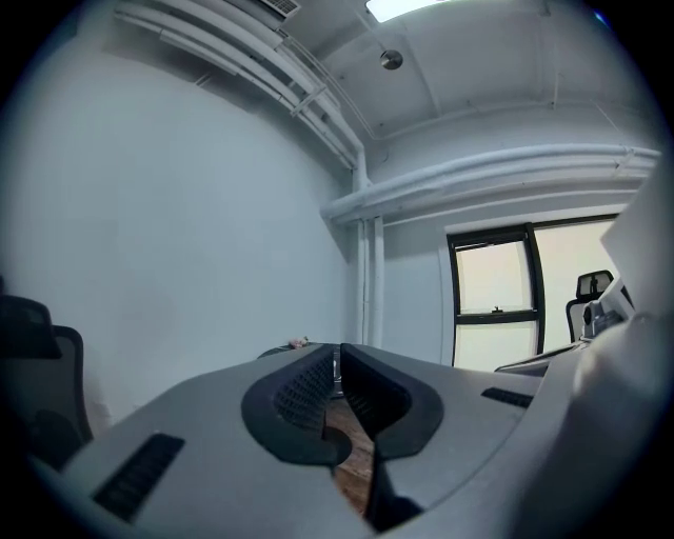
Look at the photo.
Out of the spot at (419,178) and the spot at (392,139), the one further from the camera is the spot at (392,139).
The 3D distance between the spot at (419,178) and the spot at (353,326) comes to 1.71m.
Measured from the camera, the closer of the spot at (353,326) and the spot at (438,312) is the spot at (438,312).
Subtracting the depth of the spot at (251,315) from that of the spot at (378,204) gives 0.53m.
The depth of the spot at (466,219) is 1.33m.
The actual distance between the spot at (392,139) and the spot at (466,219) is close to 1.48m.
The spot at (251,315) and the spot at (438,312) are 1.65m apart.
